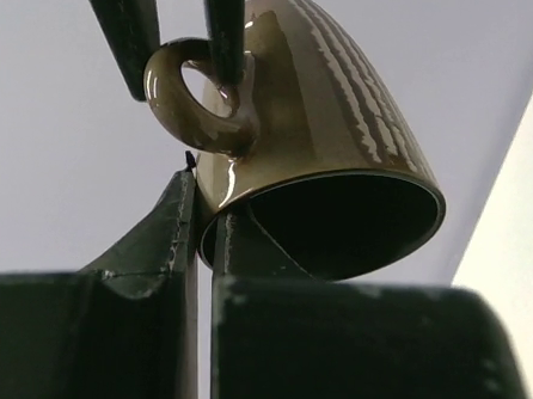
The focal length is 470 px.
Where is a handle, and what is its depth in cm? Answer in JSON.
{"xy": [208, 132], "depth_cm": 10.8}
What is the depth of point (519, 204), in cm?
54.7
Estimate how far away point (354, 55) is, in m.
0.14
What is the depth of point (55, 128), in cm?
65.2
